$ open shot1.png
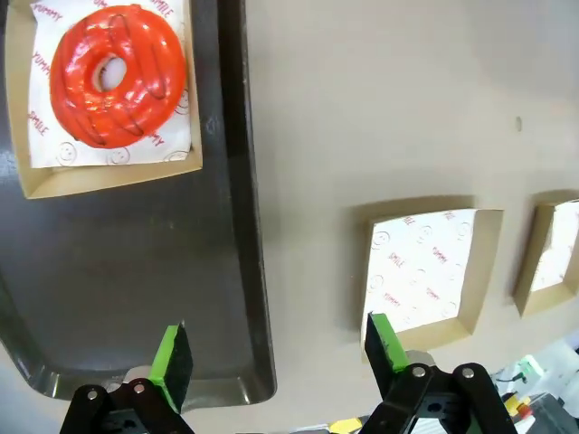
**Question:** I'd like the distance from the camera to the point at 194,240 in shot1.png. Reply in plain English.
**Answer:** Close to 242 mm.

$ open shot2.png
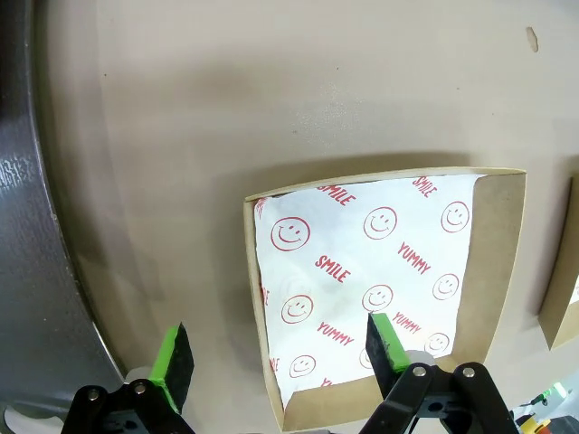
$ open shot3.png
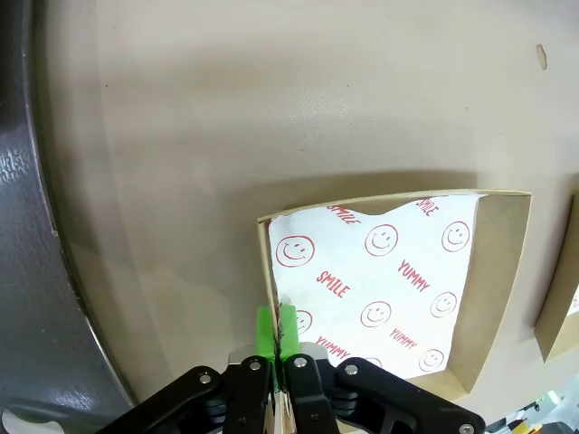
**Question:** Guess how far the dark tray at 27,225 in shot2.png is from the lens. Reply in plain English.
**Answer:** Estimated at 136 mm.

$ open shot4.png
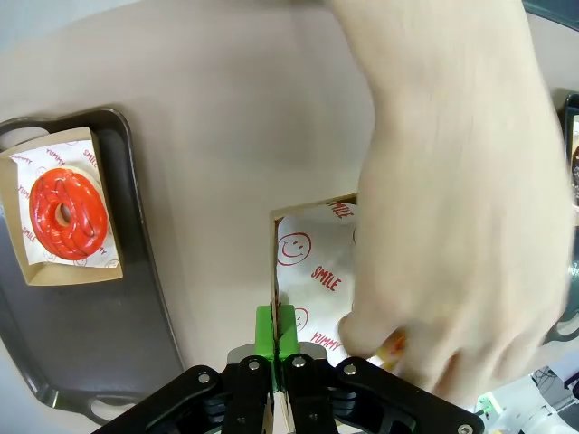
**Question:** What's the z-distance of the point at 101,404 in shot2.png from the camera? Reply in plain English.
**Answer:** 77 mm from the camera.

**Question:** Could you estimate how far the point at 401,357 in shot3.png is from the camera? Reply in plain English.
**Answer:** Somewhere near 188 mm.

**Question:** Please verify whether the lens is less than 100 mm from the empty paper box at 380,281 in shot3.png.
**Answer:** No.

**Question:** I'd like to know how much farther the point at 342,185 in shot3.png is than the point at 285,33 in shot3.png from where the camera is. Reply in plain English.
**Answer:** The gap is 27 mm.

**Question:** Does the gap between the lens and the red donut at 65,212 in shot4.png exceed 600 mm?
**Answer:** No.

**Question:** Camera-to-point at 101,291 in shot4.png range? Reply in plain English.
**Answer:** I'd say 324 mm.

